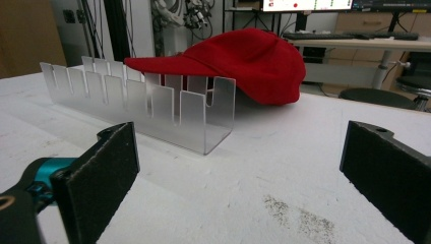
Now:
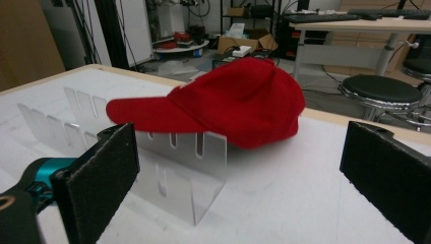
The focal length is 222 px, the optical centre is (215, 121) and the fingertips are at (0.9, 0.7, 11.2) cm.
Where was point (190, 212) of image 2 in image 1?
[202, 144]
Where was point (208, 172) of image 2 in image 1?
[216, 123]
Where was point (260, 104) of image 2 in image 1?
[265, 63]
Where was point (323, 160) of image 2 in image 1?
[324, 119]
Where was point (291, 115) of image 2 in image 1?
[293, 73]
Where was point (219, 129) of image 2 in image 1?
[228, 73]
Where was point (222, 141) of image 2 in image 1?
[231, 83]
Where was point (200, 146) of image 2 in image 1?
[209, 99]
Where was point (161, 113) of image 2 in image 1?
[175, 62]
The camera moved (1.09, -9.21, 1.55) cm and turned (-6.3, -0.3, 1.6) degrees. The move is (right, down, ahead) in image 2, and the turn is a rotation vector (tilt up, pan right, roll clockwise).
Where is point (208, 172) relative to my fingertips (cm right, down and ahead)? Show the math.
Match in image 1: (216, 123)
Lens distortion: small
Without the rotation = (216, 123) rotated by (6.3, 0.3, -1.6) degrees = (217, 98)
Shift in y = 98 - 172 = -74 px
Pixels from centre = 98 - 121 = -23 px
Depth = (focal length * move down - pixels from centre * move ahead) / shift = (222 * (-9.21) - (-23) * 1.55) / (-74) = (-2044.62 - (-35.65)) / (-74) = -2008.97 / (-74) = 27.1 cm
Right of the camera = (x - centre x) * depth / focal length = (208 - 215) * 27.1 / 222 = -0.9 cm
Down from the camera = (y - centre y) * depth / focal length = (172 - 121) * 27.1 / 222 = 6.2 cm
Offset = (right, down, depth) - fingertips = (-0.9, 6.2, 27.1) - (0.9, 0.7, 11.2) = (-1.8, 5.5, 15.9) cm
Would closing now pinch that exact spot? no
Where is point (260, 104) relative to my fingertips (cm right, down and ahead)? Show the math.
Match in image 1: (265, 63)
Lens distortion: small
Without the rotation = (265, 63) rotated by (6.3, 0.3, -1.6) degrees = (266, 34)
Shift in y = 34 - 104 = -70 px
Pixels from centre = 34 - 121 = -87 px
Depth = (focal length * move down - pixels from centre * move ahead) / shift = (222 * (-9.21) - (-87) * 1.55) / (-70) = (-2044.62 - (-134.85)) / (-70) = -1909.77 / (-70) = 27.3 cm
Right of the camera = (x - centre x) * depth / focal length = (260 - 215) * 27.3 / 222 = 5.5 cm
Down from the camera = (y - centre y) * depth / focal length = (104 - 121) * 27.3 / 222 = -2.1 cm
Offset = (right, down, depth) - fingertips = (5.5, -2.1, 27.3) - (0.9, 0.7, 11.2) = (4.6, -2.8, 16.1) cm
Would closing now pinch that exact spot? no
